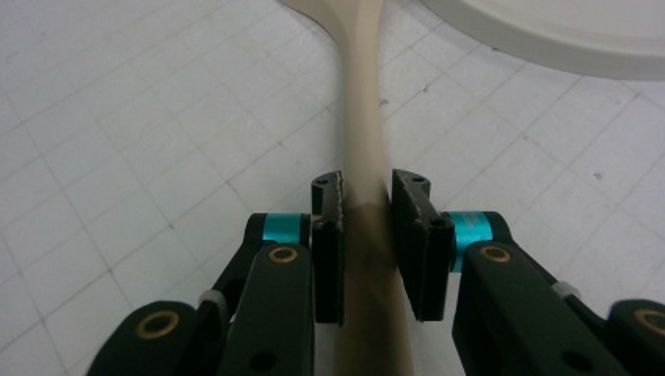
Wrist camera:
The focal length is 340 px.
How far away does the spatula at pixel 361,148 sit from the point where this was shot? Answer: approximately 10.6 cm
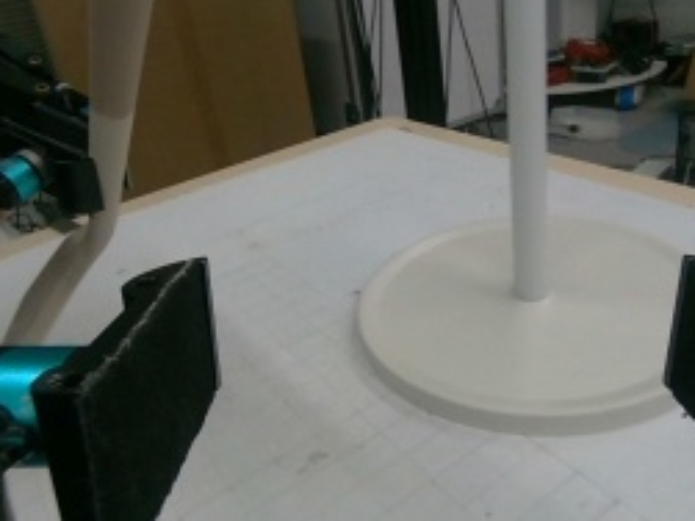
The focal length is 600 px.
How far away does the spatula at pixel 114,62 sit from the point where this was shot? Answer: approximately 17.5 cm
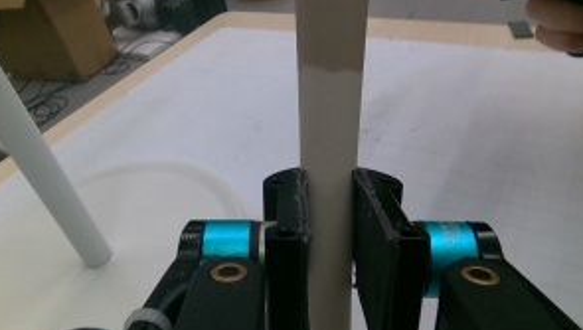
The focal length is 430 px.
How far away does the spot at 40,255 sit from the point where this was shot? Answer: approximately 30.0 cm
